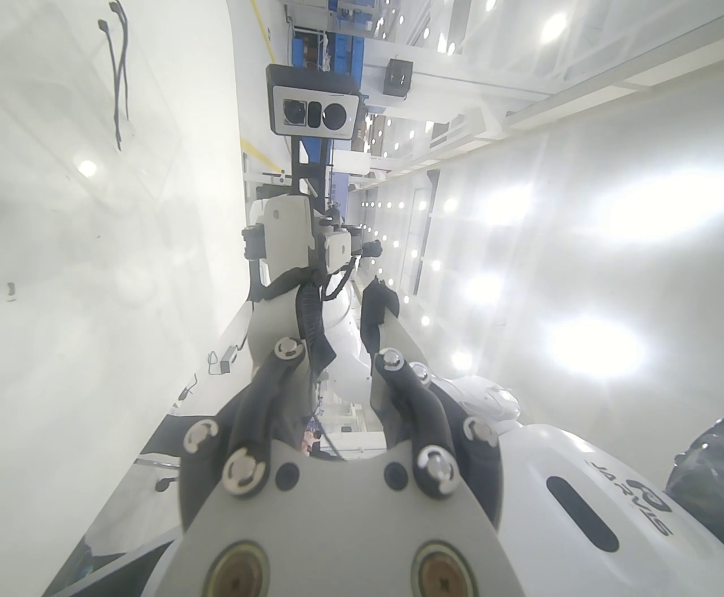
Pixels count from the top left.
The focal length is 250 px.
distance camera pixel <83, 53>
Reply in plain English.
The z-distance from the camera to pixel <83, 53> is 0.20 m.
Do you think pixel <424, 45> or pixel <592, 305> is closer to the camera? Reply in plain English.
Comparing pixel <424, 45> and pixel <592, 305>, the smaller distance from the camera belongs to pixel <592, 305>.
Let me know the depth of pixel <75, 467>. Reply in plain English.
The range from the camera to pixel <75, 467> is 0.20 m.
Find the depth of pixel <593, 74>. Reply in plain English.
Pixel <593, 74> sits 3.47 m from the camera.
